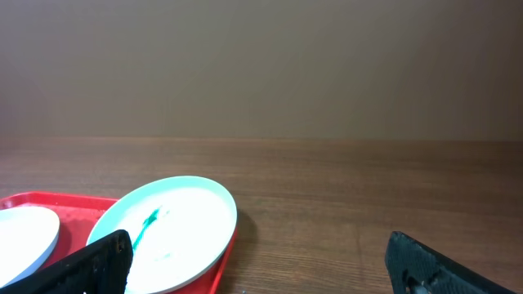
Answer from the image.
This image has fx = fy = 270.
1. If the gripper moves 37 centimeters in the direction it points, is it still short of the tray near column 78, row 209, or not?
No
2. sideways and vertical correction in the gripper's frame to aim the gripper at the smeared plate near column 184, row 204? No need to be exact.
Left by 11 centimeters and down by 17 centimeters
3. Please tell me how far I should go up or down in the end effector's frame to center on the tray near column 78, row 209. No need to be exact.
Down by 19 centimeters
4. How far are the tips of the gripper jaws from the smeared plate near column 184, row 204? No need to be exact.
32 centimeters
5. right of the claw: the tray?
No
